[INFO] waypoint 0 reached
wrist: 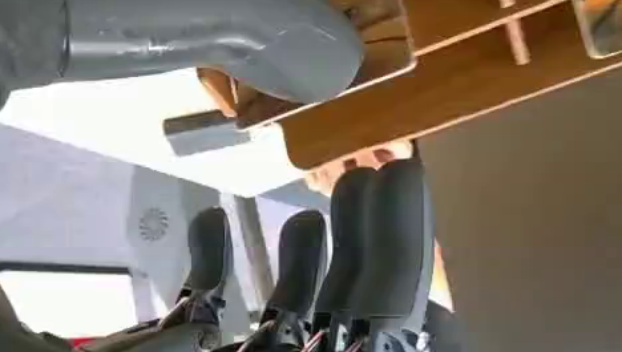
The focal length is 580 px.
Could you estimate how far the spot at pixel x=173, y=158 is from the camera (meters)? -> Approximately 0.599 meters
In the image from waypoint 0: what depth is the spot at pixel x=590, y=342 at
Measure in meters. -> Approximately 0.262 meters
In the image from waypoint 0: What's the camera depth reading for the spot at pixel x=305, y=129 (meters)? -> Approximately 0.242 meters
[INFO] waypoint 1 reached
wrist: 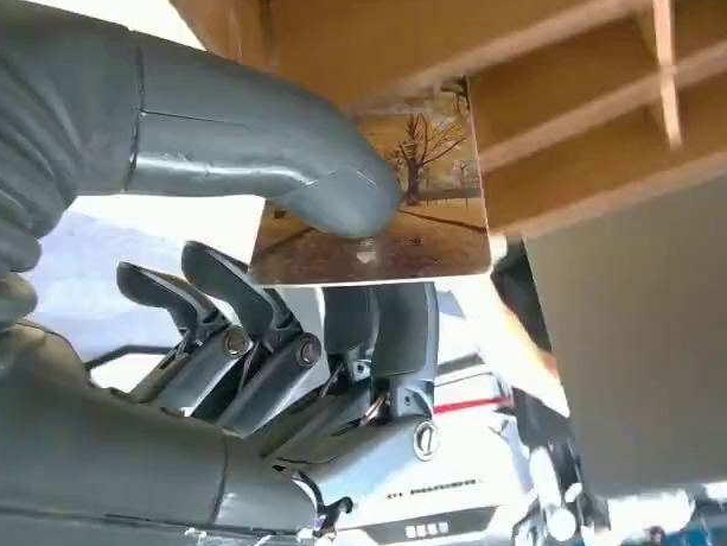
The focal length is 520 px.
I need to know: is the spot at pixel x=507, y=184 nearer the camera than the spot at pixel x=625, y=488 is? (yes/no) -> Yes
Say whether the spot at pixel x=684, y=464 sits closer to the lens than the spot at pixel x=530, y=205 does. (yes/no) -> No
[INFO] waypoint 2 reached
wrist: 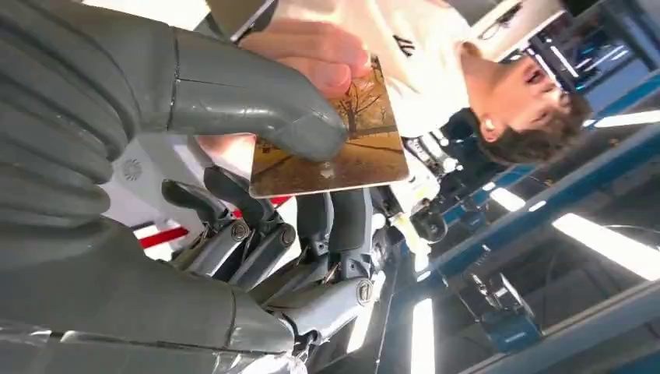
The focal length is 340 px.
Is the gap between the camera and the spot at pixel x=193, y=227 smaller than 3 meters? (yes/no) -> Yes
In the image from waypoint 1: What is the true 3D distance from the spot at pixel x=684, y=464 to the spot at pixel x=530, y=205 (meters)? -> Approximately 0.140 meters
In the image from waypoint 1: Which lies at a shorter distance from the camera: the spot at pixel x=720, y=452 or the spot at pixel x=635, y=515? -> The spot at pixel x=720, y=452
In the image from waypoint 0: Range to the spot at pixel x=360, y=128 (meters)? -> Approximately 0.232 meters
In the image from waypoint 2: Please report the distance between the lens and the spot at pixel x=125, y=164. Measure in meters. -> Approximately 1.345 meters
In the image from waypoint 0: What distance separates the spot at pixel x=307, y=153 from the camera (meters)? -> Approximately 0.237 meters
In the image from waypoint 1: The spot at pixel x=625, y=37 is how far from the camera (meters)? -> Approximately 0.157 meters
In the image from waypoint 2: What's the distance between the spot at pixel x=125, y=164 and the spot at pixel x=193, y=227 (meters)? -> Approximately 0.363 meters
